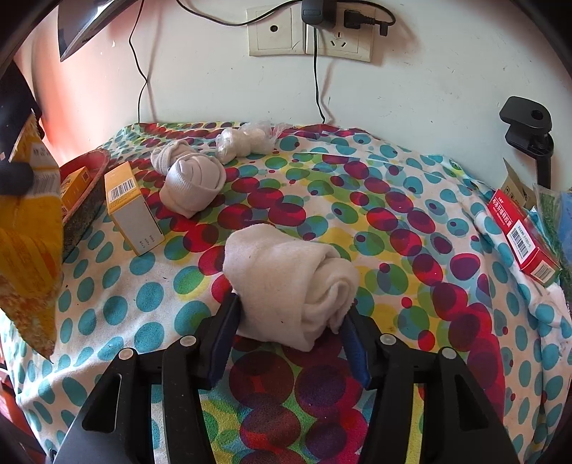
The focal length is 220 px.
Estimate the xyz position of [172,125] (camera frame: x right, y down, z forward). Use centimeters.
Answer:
(-22.2, -23.2, 35.0)

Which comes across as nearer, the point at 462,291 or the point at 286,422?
the point at 286,422

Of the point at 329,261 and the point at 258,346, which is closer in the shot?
the point at 329,261

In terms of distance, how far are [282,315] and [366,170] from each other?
7.42 inches

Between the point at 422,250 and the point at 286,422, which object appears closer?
the point at 286,422

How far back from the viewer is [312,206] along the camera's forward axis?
0.184 meters

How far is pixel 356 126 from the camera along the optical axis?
0.274 meters

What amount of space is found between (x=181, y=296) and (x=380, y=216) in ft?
0.550

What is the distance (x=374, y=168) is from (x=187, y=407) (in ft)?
0.819

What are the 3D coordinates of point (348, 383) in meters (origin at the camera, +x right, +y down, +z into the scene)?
(0.034, 0.076, 0.097)

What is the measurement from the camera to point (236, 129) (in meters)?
0.224

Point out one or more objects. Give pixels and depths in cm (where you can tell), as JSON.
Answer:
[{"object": "rolled white cloth", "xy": [286, 286], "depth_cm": 8.8}, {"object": "red box", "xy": [522, 236]}, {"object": "bag", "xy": [29, 243]}, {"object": "plastic-wrapped wad", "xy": [243, 141], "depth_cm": 22.3}]

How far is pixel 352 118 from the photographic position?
0.267m

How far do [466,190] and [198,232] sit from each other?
0.299 metres

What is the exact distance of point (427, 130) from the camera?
9.04 inches

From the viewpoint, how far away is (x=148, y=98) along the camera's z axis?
333 millimetres

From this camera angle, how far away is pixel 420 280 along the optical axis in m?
0.135

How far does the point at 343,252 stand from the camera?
0.500 ft
